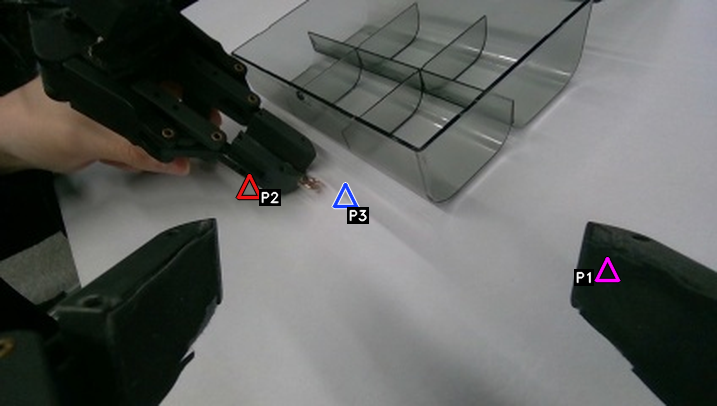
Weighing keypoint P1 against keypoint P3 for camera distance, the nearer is keypoint P1.
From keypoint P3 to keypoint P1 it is 0.142 metres.
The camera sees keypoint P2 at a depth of 0.234 metres.
